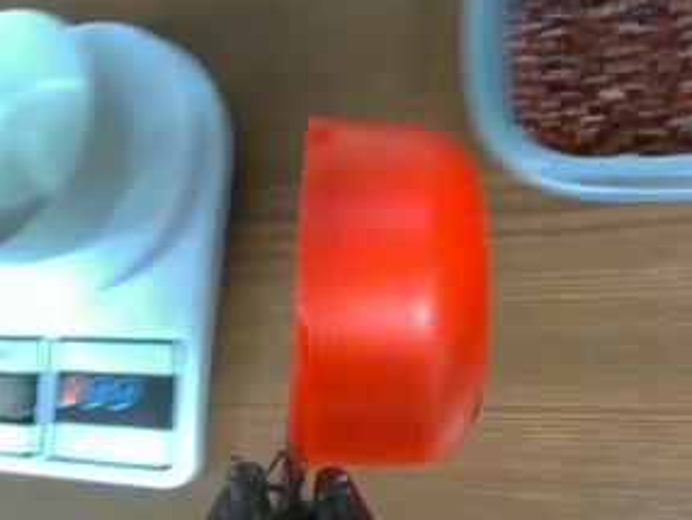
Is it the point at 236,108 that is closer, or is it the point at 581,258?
the point at 581,258

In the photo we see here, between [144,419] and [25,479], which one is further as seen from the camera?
[25,479]

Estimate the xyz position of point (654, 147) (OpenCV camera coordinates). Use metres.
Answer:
(0.107, -0.040, 0.280)

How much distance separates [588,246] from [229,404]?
16.9 centimetres

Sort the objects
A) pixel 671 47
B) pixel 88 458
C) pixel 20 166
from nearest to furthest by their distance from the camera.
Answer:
pixel 671 47 < pixel 88 458 < pixel 20 166

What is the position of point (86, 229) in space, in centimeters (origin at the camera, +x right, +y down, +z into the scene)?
(-11.4, -1.3, 33.9)

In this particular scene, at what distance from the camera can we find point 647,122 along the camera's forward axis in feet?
0.928

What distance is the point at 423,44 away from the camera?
0.376 meters

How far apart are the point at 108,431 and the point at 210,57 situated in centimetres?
19.8

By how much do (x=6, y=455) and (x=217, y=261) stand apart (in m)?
0.136

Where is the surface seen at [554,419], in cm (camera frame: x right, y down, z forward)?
(8.0, 6.1, 31.3)

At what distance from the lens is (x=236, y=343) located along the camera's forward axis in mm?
363

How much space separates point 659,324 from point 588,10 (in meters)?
0.123

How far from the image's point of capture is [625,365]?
0.311 meters

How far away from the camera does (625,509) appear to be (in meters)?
0.298

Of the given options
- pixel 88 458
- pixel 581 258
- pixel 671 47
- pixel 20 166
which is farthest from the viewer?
pixel 20 166

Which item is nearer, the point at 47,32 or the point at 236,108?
the point at 47,32

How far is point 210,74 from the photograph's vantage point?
1.344ft

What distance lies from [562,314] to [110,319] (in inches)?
7.82

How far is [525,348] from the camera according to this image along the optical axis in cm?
32.4

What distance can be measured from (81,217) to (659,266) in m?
0.237

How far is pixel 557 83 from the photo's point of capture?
29.4cm

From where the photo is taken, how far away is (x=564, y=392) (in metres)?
0.315
